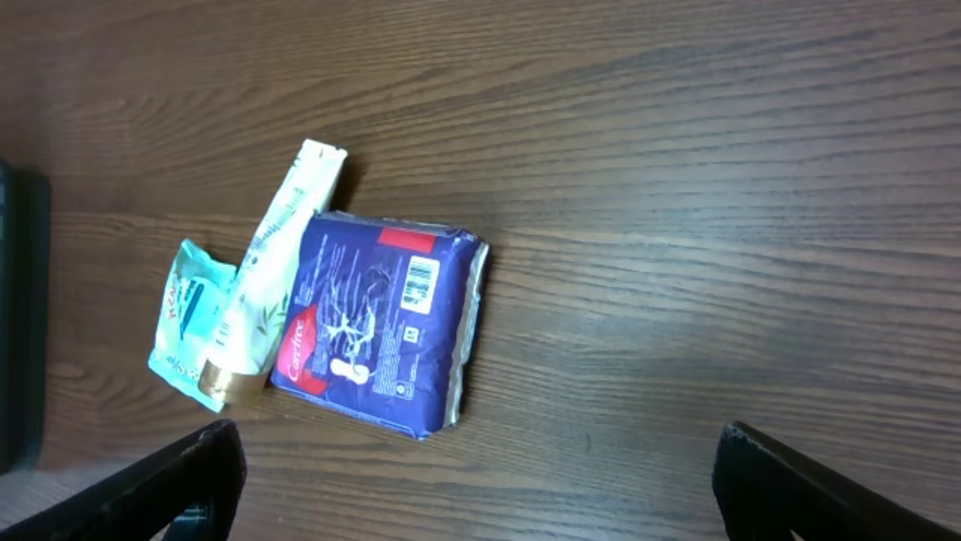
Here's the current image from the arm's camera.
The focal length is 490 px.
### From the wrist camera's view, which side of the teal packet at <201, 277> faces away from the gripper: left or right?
Left.

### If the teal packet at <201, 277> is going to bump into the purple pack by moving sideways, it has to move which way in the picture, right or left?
Right.

